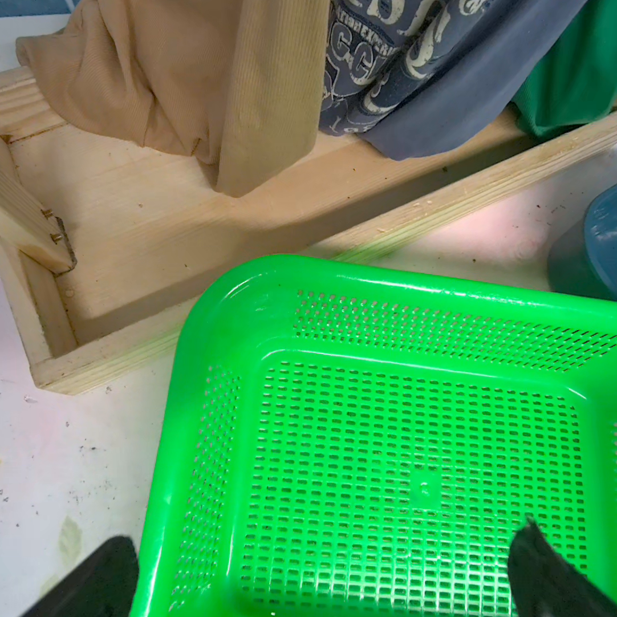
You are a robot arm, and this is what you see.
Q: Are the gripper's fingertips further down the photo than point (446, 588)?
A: no
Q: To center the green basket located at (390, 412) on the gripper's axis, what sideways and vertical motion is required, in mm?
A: 59 right, 116 down
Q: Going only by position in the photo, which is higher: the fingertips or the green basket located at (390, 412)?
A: the green basket located at (390, 412)
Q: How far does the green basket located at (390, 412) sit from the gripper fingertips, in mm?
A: 228
